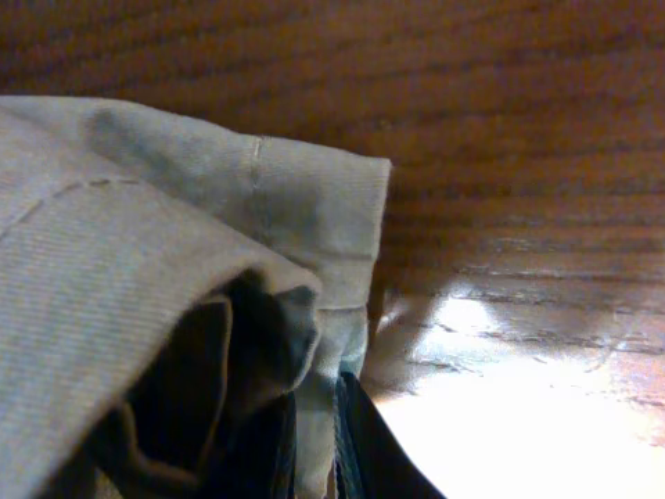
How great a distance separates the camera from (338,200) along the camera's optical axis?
7.0 cm

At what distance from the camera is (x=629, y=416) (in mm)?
76

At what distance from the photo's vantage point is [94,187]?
0.064m

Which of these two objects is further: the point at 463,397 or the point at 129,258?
the point at 463,397

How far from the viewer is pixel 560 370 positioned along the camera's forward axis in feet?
0.248

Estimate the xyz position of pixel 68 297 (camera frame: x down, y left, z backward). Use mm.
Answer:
(6, 34, -56)

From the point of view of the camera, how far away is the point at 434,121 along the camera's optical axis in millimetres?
61

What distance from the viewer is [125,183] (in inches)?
2.63

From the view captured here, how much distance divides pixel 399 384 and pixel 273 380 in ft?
0.083

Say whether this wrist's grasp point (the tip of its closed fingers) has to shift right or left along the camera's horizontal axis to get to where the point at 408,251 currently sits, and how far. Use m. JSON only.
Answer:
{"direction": "right", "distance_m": 0.017}

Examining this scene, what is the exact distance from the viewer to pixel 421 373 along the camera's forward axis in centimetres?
8.7

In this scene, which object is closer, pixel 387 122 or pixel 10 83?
pixel 387 122

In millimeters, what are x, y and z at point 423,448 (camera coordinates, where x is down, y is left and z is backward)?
(44, -20, -100)

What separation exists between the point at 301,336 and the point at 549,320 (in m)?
0.041

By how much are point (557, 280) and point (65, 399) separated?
6.8 cm

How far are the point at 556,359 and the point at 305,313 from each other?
0.042 m

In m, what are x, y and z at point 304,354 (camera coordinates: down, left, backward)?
(0.019, 0.005, -0.083)

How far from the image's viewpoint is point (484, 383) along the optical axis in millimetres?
83

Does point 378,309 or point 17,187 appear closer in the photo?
point 17,187

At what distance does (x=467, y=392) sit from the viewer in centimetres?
8.6

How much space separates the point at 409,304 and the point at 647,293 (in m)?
0.034

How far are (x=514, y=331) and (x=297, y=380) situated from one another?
0.132 ft

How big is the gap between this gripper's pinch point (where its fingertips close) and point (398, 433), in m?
0.021

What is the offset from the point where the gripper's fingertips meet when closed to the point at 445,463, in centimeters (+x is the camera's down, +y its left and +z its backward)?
(1.3, -2.9, -0.5)
